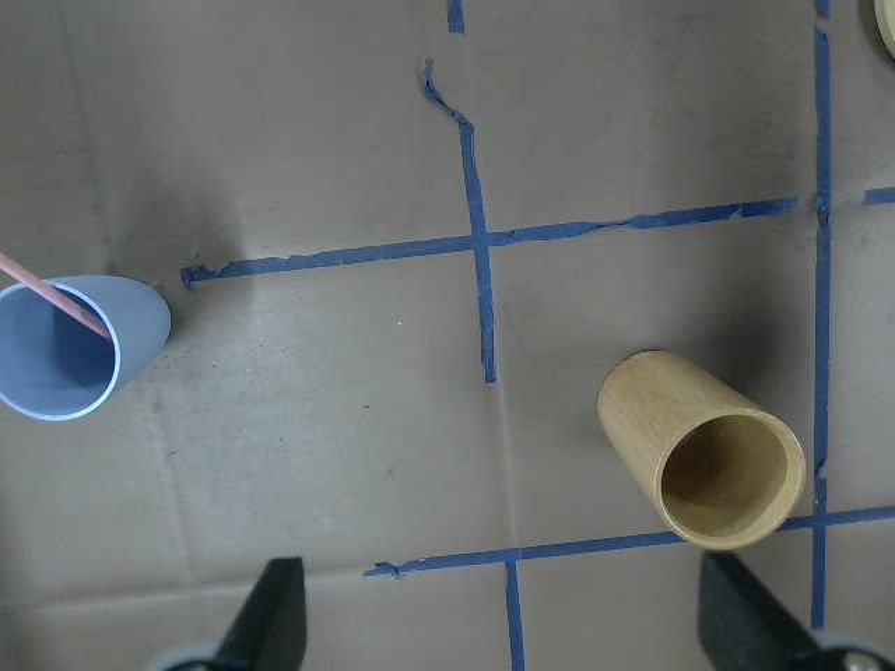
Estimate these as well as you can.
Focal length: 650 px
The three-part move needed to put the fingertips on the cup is 257 millimeters to the left, 26 millimeters up and 250 millimeters forward.
